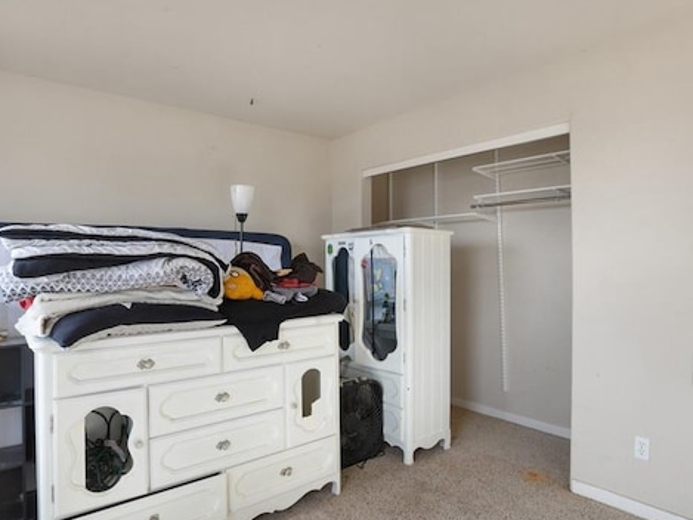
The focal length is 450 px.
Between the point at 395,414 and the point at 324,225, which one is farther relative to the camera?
the point at 324,225

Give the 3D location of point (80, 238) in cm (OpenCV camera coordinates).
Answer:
(-104, -8, 184)

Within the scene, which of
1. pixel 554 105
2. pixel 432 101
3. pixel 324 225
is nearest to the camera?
pixel 554 105

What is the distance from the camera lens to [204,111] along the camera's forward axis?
3.32 m

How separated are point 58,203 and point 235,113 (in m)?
1.29

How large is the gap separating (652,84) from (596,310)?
3.74 feet

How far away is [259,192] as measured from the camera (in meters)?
3.64

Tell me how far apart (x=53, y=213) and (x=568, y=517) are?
3.27 meters

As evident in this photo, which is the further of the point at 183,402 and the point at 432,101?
the point at 432,101

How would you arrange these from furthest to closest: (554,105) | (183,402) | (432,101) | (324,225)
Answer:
(324,225) > (432,101) > (554,105) > (183,402)

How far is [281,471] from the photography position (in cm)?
220

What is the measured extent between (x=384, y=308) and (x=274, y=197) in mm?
1388

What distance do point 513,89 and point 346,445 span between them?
2365 millimetres

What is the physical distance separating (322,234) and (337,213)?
0.74 feet

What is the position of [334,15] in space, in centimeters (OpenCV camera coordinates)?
(-5, -110, 204)

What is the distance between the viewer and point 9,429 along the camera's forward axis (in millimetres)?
2546

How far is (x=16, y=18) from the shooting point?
2.11 meters

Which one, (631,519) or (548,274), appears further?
(548,274)

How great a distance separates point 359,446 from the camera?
9.15ft

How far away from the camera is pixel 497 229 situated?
142 inches

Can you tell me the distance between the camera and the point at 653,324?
2108 millimetres

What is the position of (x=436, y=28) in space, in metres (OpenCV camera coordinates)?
(0.43, -1.10, 2.14)

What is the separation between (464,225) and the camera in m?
3.84
